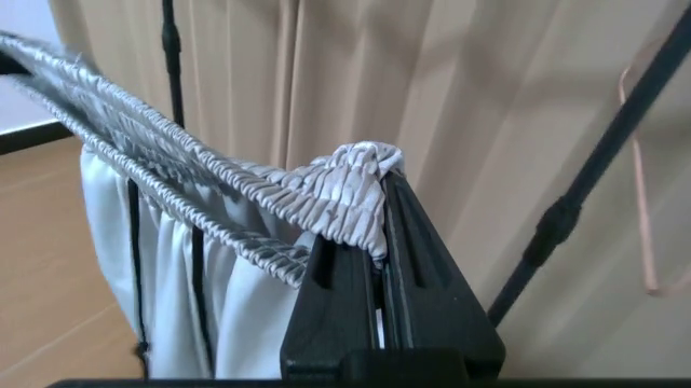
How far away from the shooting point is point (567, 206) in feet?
1.219

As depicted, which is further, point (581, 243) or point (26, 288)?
point (26, 288)

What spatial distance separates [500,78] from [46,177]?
1.694 m

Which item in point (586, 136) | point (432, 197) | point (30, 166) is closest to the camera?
point (586, 136)

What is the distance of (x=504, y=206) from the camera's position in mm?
735

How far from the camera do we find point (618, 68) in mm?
536

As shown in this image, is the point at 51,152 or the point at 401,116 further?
the point at 51,152

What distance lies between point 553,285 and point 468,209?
268 mm

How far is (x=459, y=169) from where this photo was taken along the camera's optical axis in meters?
0.738

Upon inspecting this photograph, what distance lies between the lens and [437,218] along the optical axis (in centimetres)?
83.2

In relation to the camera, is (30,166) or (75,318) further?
(30,166)

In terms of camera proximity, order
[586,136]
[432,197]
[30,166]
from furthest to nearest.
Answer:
[30,166] → [432,197] → [586,136]

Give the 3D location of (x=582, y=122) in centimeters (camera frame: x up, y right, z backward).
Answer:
(12.4, 40.5, -59.2)

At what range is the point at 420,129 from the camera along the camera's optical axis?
0.764 meters

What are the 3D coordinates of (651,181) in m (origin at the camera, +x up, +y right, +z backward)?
(0.024, 0.536, -0.606)

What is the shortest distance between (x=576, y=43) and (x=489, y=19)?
0.139 metres

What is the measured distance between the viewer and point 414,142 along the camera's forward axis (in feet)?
2.577

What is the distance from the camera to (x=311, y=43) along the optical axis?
2.425ft

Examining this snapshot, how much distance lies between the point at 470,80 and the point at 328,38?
302 mm

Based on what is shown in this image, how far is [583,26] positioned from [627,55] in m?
0.079

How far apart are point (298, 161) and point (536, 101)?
557 mm

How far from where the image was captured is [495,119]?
0.651 metres

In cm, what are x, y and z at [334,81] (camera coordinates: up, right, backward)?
(25.7, -2.2, -79.1)
